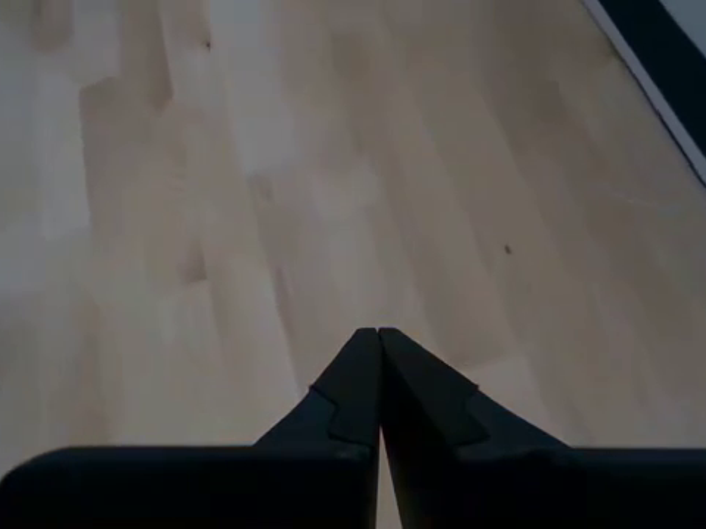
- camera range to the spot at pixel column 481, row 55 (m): 0.336
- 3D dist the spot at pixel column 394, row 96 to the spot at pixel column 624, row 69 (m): 0.148
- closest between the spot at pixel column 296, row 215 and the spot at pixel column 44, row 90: spot at pixel column 296, row 215
